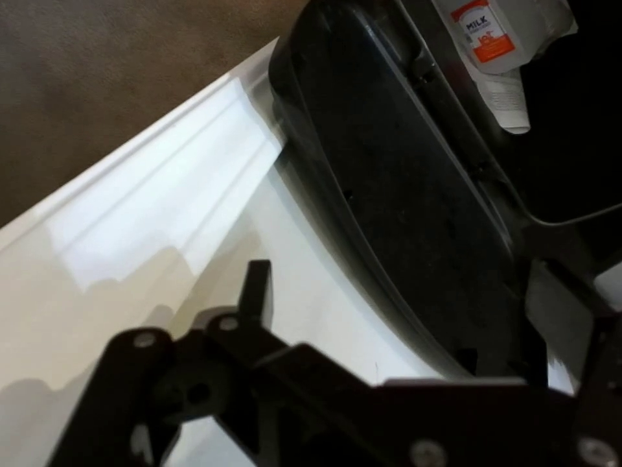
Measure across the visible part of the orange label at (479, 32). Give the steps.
True size ≈ 5.5 cm
Edge pixels: (467, 40), (497, 22)
Size in pixels = √((497 - 467)² + (40 - 22)²) = 35 px
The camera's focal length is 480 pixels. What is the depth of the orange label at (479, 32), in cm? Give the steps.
Distance = focal length · true size / size in pixels = 480 · 5.5 / 35 = 75.4 cm
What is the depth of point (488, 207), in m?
0.608
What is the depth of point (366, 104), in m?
0.462
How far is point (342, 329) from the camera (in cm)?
29.8
